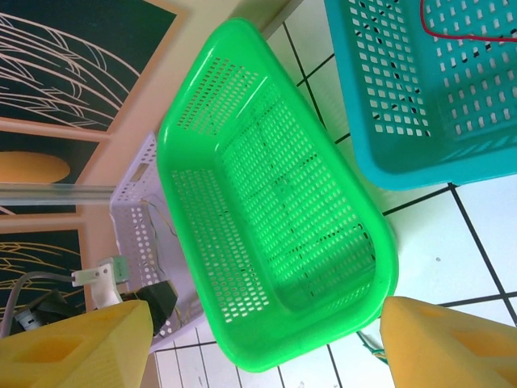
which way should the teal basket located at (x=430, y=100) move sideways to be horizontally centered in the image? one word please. left
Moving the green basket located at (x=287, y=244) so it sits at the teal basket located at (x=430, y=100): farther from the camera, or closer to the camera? closer
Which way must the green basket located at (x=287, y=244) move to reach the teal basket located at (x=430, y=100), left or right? right
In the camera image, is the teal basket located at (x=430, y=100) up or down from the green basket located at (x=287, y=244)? up
